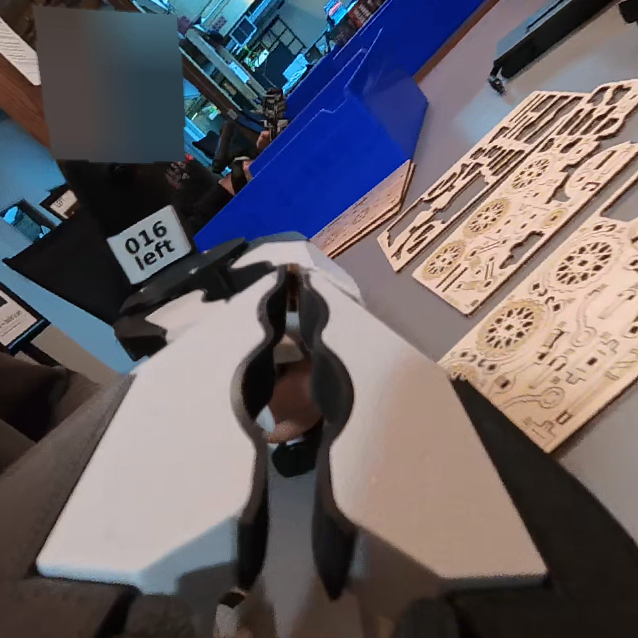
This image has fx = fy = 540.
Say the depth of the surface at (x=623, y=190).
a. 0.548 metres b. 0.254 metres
b
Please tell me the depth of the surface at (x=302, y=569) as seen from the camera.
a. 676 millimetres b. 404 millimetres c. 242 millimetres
c
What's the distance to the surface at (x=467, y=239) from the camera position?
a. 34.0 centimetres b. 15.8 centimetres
a
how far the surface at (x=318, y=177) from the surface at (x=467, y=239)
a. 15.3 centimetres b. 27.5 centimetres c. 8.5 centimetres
b
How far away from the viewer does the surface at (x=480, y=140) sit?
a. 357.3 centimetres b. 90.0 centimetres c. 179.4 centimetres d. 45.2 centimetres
d
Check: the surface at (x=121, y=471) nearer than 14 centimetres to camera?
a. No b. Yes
b
